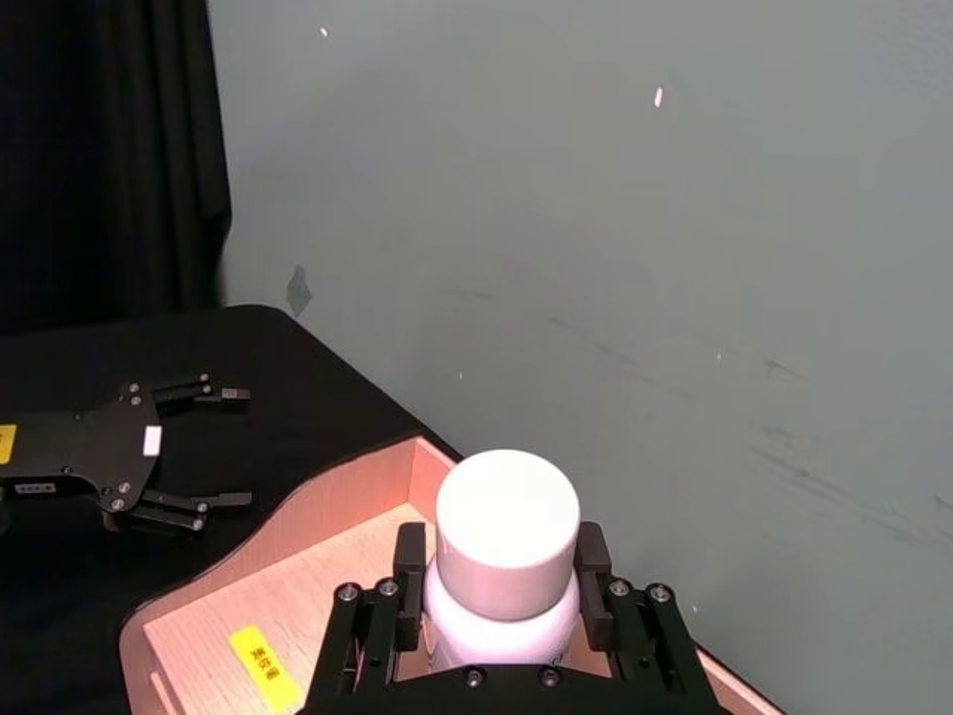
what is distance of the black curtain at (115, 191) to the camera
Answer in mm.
871
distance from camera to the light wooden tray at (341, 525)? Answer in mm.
371
